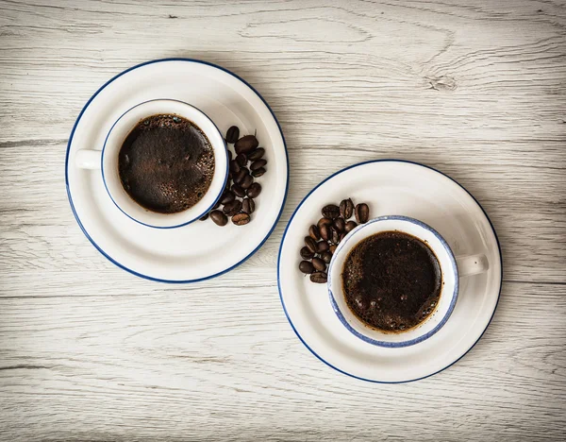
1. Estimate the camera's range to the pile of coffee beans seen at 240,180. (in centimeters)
44.0 centimeters, roughly.
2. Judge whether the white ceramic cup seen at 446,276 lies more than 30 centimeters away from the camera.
Yep
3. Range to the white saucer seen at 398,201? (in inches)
The white saucer seen at 398,201 sits about 17.5 inches away.
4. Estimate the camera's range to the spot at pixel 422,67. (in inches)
Looks like 18.1 inches.
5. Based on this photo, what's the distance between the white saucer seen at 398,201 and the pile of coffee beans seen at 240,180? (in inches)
It's about 4.0 inches.
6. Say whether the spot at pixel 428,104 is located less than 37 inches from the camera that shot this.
Yep
